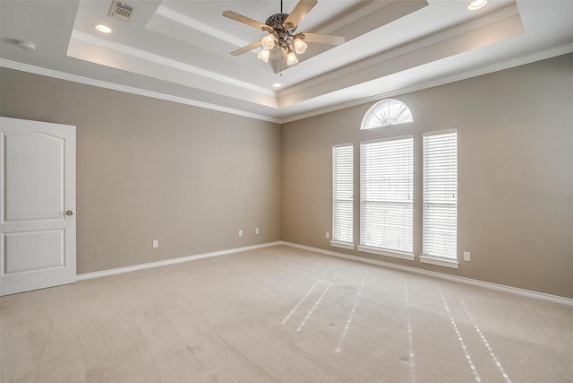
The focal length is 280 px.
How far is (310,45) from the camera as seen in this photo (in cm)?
391

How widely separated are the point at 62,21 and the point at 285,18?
7.03 feet

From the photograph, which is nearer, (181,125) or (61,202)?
(61,202)

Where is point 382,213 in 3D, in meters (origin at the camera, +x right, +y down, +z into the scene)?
(1.66, 0.39, 4.82)

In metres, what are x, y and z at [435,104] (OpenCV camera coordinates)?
(2.22, -1.29, 4.16)

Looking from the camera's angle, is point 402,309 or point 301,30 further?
point 301,30

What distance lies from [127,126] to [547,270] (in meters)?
5.98

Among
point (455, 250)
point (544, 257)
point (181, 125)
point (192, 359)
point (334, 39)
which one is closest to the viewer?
point (192, 359)

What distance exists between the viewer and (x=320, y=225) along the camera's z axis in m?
5.76

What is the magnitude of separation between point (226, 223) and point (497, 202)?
443 centimetres

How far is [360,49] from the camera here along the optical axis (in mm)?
3703

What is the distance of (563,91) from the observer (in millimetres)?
3158

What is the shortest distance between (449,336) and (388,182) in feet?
8.86

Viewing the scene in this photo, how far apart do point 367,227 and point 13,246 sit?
509 centimetres

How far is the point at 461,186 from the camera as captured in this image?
12.8 feet

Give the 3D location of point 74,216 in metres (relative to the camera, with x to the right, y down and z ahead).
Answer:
(-2.91, 0.34, 3.84)

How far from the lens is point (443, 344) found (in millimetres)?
2350

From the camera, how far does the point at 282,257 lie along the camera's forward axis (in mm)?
5266

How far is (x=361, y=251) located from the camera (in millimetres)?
5059

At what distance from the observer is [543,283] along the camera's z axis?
10.8 ft

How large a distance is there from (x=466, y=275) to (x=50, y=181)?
18.8ft

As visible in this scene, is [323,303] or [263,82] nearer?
[323,303]

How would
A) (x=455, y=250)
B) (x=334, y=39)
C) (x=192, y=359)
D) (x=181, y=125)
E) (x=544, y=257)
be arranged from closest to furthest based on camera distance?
(x=192, y=359)
(x=334, y=39)
(x=544, y=257)
(x=455, y=250)
(x=181, y=125)
